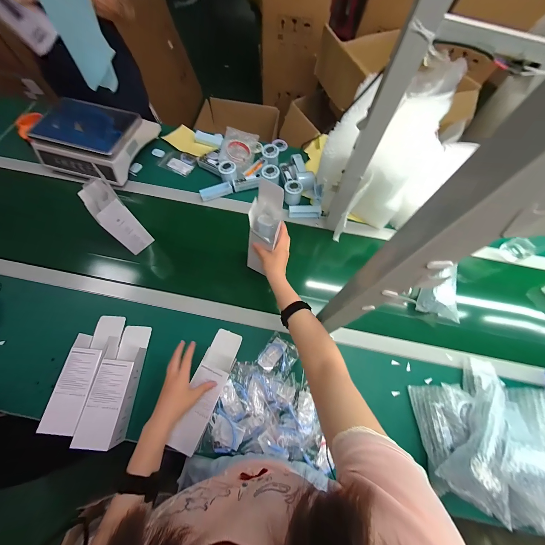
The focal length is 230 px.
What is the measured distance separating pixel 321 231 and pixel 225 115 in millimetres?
1025

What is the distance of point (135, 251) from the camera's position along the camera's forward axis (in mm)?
672

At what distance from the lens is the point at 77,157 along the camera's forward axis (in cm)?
71.1

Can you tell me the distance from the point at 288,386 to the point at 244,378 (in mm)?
108

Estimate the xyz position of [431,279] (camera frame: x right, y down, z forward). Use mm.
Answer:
(151, 7, 221)

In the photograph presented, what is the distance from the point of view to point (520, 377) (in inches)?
25.59

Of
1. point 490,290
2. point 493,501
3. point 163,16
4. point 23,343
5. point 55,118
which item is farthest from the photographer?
point 163,16

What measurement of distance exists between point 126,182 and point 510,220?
0.917 meters

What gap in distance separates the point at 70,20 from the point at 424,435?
2.892ft

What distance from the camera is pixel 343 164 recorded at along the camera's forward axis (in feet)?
1.885

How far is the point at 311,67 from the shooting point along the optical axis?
1.465 metres

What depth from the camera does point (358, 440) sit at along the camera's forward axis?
0.230 meters

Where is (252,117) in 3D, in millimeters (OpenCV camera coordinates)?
(-112, -860, 1300)

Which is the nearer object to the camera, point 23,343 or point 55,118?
point 23,343

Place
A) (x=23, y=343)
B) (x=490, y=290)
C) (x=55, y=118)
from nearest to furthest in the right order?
(x=23, y=343)
(x=55, y=118)
(x=490, y=290)

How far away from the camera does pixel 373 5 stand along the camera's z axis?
125.0 centimetres

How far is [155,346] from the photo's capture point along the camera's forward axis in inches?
23.43

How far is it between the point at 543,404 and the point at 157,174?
115.6 centimetres

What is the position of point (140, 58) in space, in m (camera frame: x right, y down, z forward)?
(-0.818, -1.323, 1.446)

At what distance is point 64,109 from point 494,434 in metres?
1.391

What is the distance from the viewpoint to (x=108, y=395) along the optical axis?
0.490 metres

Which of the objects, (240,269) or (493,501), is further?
(240,269)

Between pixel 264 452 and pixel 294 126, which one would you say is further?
pixel 294 126
